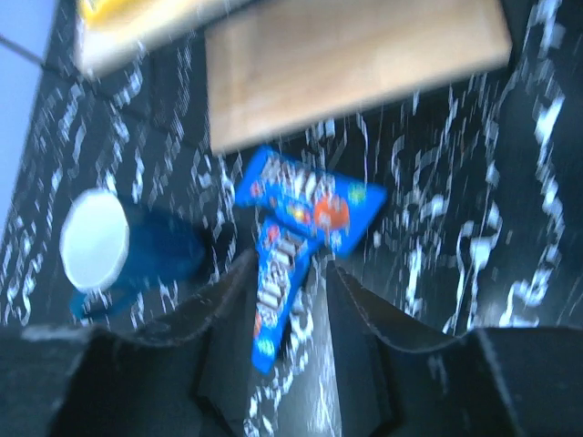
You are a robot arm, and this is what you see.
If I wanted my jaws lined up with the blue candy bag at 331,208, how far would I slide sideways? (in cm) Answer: right 3
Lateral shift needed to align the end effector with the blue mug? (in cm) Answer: left 13
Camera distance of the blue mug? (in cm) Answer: 28
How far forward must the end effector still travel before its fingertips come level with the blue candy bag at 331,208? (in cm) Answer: 12
